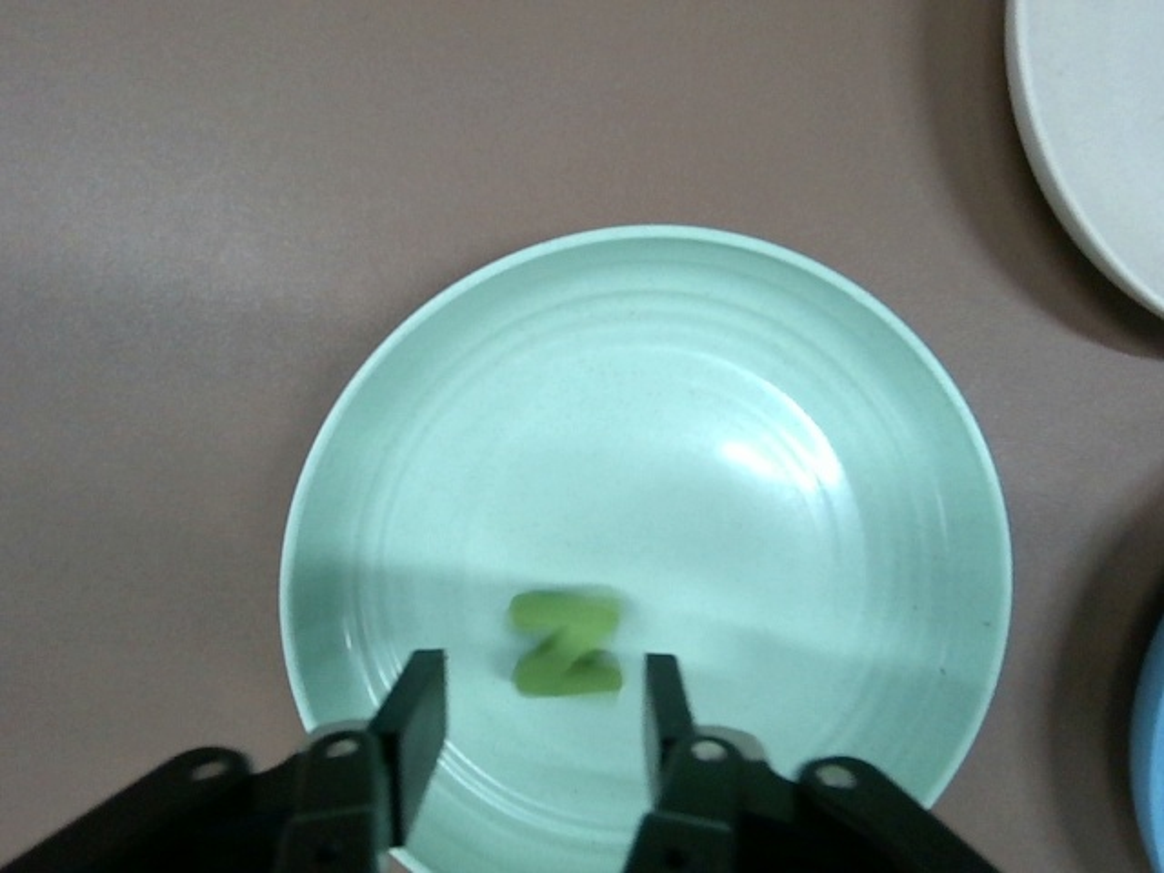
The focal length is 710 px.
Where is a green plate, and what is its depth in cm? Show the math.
Position in the image: (681, 419)
Endpoints: (283, 620), (992, 467)
Size in the image = √((992 − 283)² + (620 − 467)²) = 725 px
Physical size ≈ 19.6 cm
Distance = focal length × physical size ÷ size in the image = 710 × 19.6 ÷ 725 = 19.2 cm
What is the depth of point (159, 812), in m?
0.10
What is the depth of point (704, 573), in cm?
21.4
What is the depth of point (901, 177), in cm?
21.6
